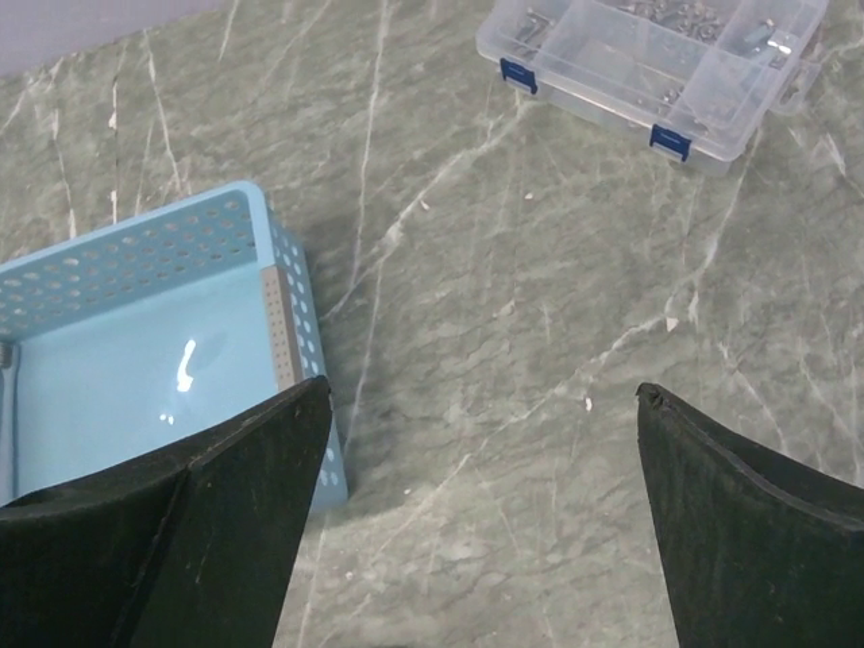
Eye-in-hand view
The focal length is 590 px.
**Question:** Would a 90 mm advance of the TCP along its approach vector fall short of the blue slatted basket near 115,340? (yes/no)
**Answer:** yes

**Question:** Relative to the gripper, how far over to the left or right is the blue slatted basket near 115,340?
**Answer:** left by 0.290 m

